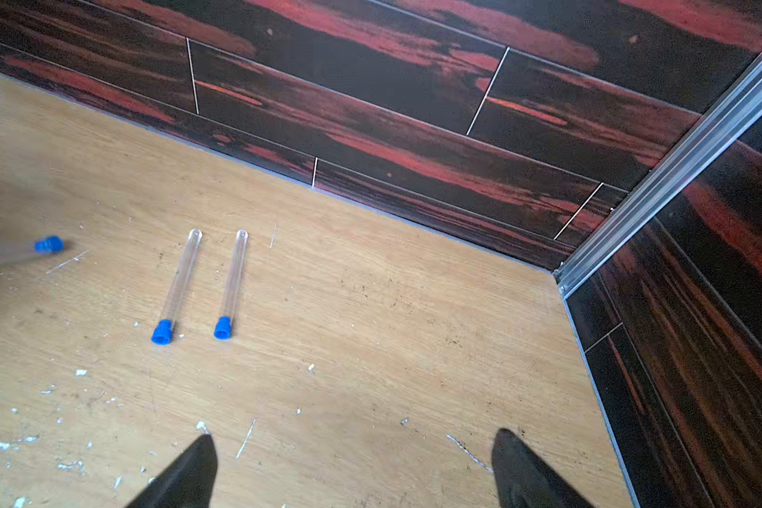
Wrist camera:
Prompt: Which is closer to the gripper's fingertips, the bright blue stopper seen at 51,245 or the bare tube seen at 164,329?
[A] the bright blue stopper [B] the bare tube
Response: B

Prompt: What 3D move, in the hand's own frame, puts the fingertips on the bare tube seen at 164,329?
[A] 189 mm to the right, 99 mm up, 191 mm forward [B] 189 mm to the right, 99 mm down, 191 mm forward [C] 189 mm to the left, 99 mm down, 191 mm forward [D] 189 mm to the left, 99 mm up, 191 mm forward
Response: C

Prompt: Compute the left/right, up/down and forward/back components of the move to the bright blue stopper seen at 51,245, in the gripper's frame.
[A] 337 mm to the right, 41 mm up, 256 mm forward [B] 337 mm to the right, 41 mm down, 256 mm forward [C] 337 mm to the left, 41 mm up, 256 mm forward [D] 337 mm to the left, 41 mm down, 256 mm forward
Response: D

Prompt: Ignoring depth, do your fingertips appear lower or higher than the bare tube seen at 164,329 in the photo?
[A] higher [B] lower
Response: B

